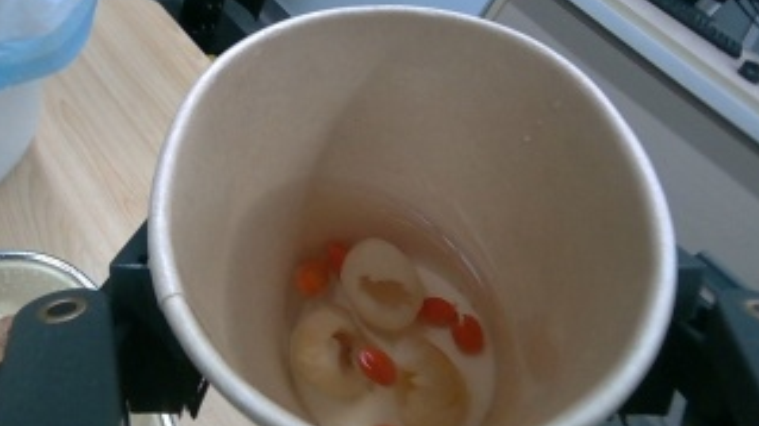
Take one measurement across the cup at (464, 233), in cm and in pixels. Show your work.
True size ~ 7.1 cm
Endpoints: (148, 233), (672, 233)
Size in the image = 672 - 148 = 524 px
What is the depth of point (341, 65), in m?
0.11
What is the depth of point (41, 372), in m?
0.06
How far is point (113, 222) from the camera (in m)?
0.41
